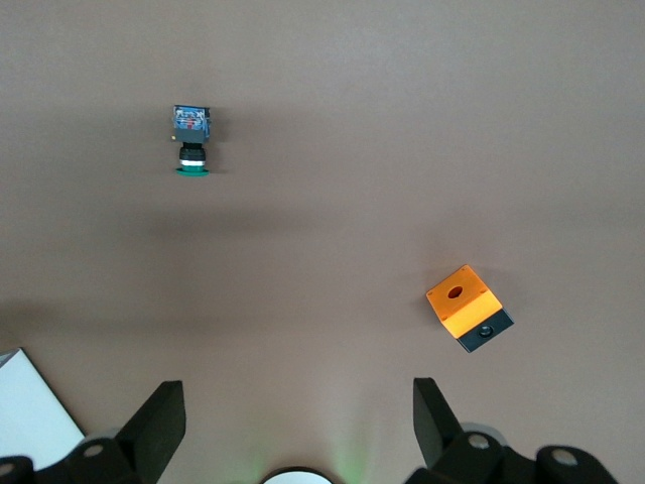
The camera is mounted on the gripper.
How far should you strafe to line up with the orange-capped switch @ (469, 310)? (in mm) 193mm to the right.
tcp to the orange-capped switch @ (469, 310) along the approach axis, how far
(in mm) About 312mm.
